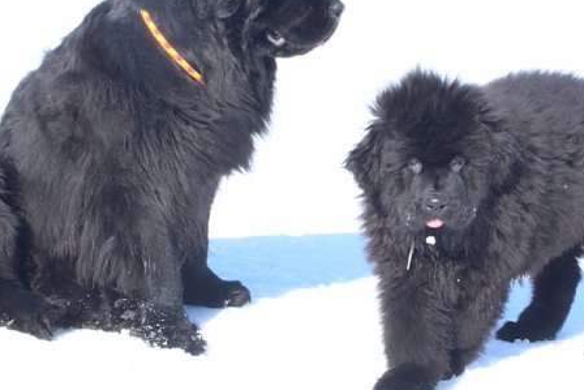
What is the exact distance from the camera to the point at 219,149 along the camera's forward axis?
13.2 feet

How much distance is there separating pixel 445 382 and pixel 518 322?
673 millimetres

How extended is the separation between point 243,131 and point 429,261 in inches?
34.1

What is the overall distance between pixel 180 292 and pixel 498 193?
3.98ft

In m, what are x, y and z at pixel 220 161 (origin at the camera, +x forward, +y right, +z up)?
(4.06, -0.26, 0.13)

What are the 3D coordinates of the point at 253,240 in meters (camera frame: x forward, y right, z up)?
(5.30, -0.19, -0.22)

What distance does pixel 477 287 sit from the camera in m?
3.79

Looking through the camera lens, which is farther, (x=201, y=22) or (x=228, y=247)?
(x=228, y=247)

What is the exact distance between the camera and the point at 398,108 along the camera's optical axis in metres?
3.78

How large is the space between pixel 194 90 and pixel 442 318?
3.99 ft

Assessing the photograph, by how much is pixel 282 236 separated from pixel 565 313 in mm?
1583

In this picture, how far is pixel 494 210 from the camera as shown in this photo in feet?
12.6

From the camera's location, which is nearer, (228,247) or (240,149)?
(240,149)

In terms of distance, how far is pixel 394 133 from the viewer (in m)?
3.78

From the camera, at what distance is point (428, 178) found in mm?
3678

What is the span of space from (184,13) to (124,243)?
862 mm

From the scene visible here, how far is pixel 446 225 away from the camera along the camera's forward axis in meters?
3.68

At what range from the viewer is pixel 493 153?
3.77 metres

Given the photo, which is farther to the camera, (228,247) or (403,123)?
(228,247)

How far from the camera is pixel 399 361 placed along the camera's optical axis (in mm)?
3639

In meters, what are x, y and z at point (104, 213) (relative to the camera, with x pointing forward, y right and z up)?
(3.97, -0.68, -0.06)
